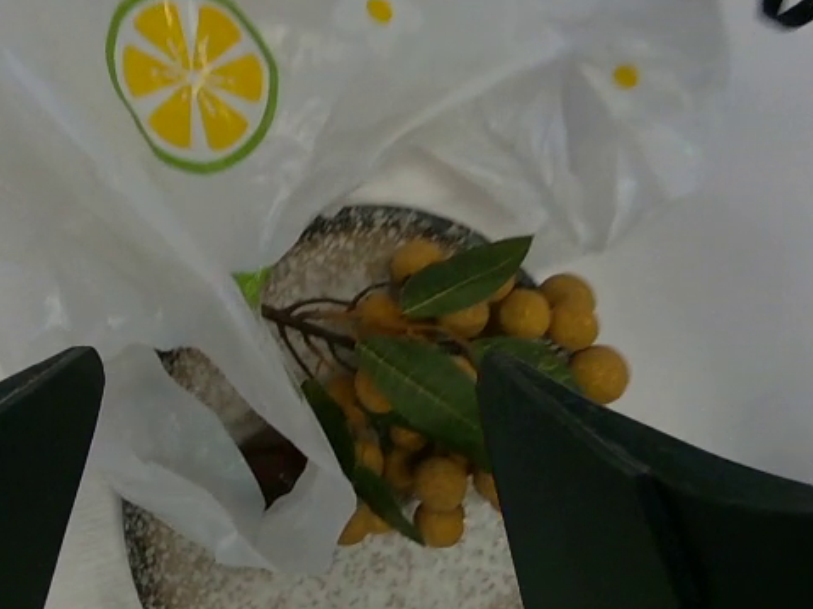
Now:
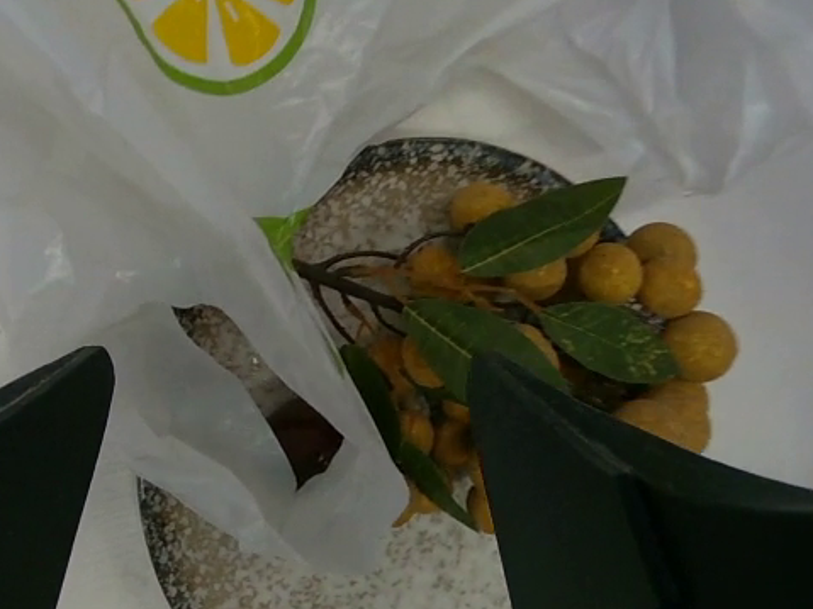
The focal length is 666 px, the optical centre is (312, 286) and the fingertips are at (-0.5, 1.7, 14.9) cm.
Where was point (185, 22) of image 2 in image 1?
[174, 116]
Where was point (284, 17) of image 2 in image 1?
[251, 113]
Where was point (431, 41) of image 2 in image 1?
[370, 131]
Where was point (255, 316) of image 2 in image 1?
[228, 351]
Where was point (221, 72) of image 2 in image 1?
[201, 155]
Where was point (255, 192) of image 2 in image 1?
[229, 251]
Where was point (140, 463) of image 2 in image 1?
[126, 487]
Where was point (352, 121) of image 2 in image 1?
[307, 194]
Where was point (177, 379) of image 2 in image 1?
[159, 411]
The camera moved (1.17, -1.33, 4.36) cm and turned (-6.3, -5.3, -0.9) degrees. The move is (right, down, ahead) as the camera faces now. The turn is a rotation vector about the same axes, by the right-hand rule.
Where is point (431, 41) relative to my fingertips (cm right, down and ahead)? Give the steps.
In image 1: (370, 131)
Lens distortion: small, but the point shifts too little to triangulate reliably
Estimated depth: about 21.8 cm
Right of the camera = (x - centre x) * depth / focal length = (431 - 312) * 21.8 / 666 = 3.9 cm
Down from the camera = (y - centre y) * depth / focal length = (41 - 286) * 21.8 / 666 = -8.0 cm
From the fingertips = (right, down, depth) - fingertips = (3.9, -8.0, 21.8) - (-0.5, 1.7, 14.9) = (4.4, -9.7, 6.9) cm
Between the fingers? no
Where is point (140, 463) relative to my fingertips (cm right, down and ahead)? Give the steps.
In image 1: (126, 487)
Lens distortion: small
Without the rotation = (126, 487) rotated by (6.3, 5.3, 0.9) degrees = (192, 404)
Disparity in y = 404 - 463 = -59 px
Pixels from centre = 404 - 286 = 118 px
Depth = (focal length * move down - pixels from centre * move ahead) / disparity = (666 * (-1.33) - 118 * 4.36) / (-59) = (-885.78 - 514.48) / (-59) = -1400.26 / (-59) = 23.7 cm
Right of the camera = (x - centre x) * depth / focal length = (140 - 312) * 23.7 / 666 = -6.1 cm
Down from the camera = (y - centre y) * depth / focal length = (463 - 286) * 23.7 / 666 = 6.3 cm
From the fingertips = (right, down, depth) - fingertips = (-6.1, 6.3, 23.7) - (-0.5, 1.7, 14.9) = (-5.6, 4.6, 8.8) cm
Between the fingers? no
